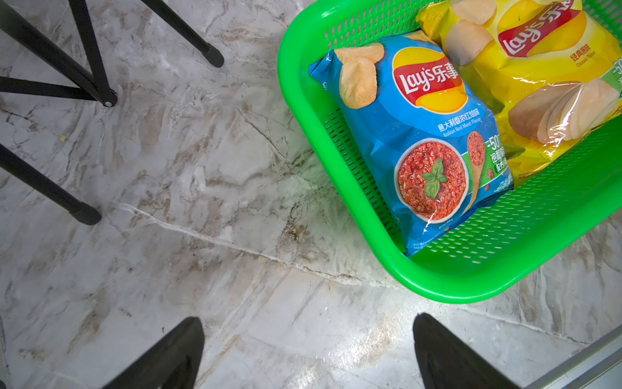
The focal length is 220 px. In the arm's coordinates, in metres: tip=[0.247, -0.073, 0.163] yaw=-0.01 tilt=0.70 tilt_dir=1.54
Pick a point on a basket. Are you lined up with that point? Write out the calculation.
Basket: pixel (469, 265)
Going straight down, the gripper lands at: (305, 282)
Error right in the picture ≈ 0.131 m
Error up in the picture ≈ 0.020 m
Picture right, in the arm's axes = (cos(yaw), sin(yaw)) = (cos(-0.01), sin(-0.01)) = (1.000, -0.010)
Picture up, in the arm's axes = (-sin(yaw), cos(yaw)) = (0.010, 1.000)
Move = error right × picture right + error up × picture up = 0.131 × (1.000, -0.010) + 0.020 × (0.010, 1.000) = (0.131, 0.019) m
New position = tip + move = (0.247, -0.073) + (0.131, 0.019) = (0.378, -0.054) m
Length of the move = √(0.131² + 0.019²) = 0.132 m
Lined up (within 0.02 m)? 0.132 ≥ 0.02, so no
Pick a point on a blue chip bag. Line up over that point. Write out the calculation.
Blue chip bag: pixel (424, 130)
Going straight down, the gripper lands at: (305, 282)
Error right in the picture ≈ 0.103 m
Error up in the picture ≈ 0.127 m
Picture right, in the arm's axes = (cos(yaw), sin(yaw)) = (cos(-0.01), sin(-0.01)) = (1.000, -0.010)
Picture up, in the arm's axes = (-sin(yaw), cos(yaw)) = (0.010, 1.000)
Move = error right × picture right + error up × picture up = 0.103 × (1.000, -0.010) + 0.127 × (0.010, 1.000) = (0.104, 0.126) m
New position = tip + move = (0.247, -0.073) + (0.104, 0.126) = (0.351, 0.053) m
Length of the move = √(0.104² + 0.126²) = 0.163 m
Lined up before the move (within 0.02 m)? 0.163 ≥ 0.02, so no
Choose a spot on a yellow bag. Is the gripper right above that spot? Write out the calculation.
Yellow bag: pixel (536, 58)
Going straight down, the gripper lands at: (305, 282)
Error right in the picture ≈ 0.209 m
Error up in the picture ≈ 0.191 m
Picture right, in the arm's axes = (cos(yaw), sin(yaw)) = (cos(-0.01), sin(-0.01)) = (1.000, -0.010)
Picture up, in the arm's axes = (-sin(yaw), cos(yaw)) = (0.010, 1.000)
Move = error right × picture right + error up × picture up = 0.209 × (1.000, -0.010) + 0.191 × (0.010, 1.000) = (0.211, 0.189) m
New position = tip + move = (0.247, -0.073) + (0.211, 0.189) = (0.458, 0.116) m
Length of the move = √(0.211² + 0.189²) = 0.283 m
Lined up (within 0.02 m)? 0.283 ≥ 0.02, so no
